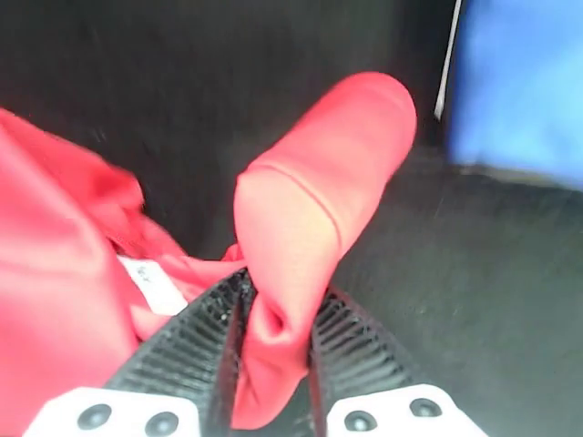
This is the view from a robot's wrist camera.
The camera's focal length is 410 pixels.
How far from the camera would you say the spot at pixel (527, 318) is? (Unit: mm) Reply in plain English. The spot at pixel (527, 318) lies at roughly 240mm from the camera.
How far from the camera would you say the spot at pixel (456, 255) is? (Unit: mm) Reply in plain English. The spot at pixel (456, 255) lies at roughly 238mm from the camera.
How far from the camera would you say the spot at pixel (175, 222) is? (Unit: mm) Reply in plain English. The spot at pixel (175, 222) lies at roughly 238mm from the camera.
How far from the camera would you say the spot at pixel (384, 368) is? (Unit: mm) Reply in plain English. The spot at pixel (384, 368) lies at roughly 90mm from the camera.
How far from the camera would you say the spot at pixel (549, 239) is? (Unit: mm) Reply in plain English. The spot at pixel (549, 239) lies at roughly 237mm from the camera.
